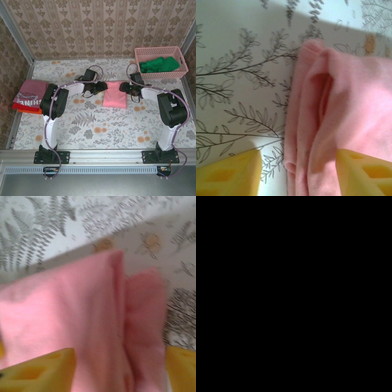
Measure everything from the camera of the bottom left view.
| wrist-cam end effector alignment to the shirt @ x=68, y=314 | 37 millimeters to the left, 10 millimeters up |
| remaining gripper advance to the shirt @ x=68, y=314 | 28 millimeters |
